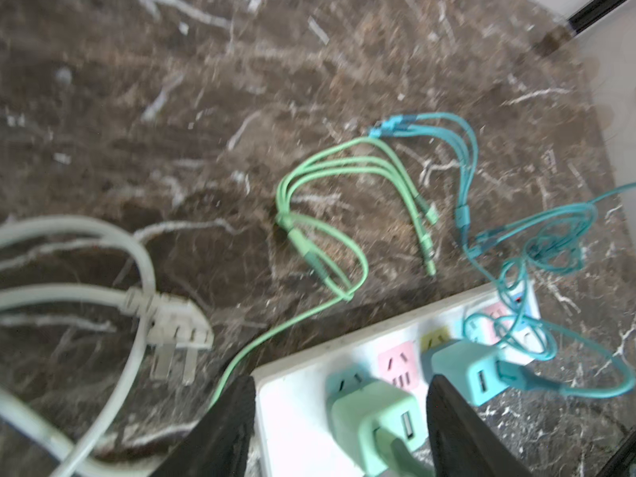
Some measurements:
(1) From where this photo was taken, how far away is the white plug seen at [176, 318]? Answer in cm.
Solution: ~15.2 centimetres
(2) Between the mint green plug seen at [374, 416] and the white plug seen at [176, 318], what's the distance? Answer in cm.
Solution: ~11.6 centimetres
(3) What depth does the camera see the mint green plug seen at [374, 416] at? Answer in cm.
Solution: ~13.4 centimetres
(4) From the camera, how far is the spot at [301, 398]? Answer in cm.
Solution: ~16.6 centimetres
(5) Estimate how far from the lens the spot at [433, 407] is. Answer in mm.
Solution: ~85 millimetres
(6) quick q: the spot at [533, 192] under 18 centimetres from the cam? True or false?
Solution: false
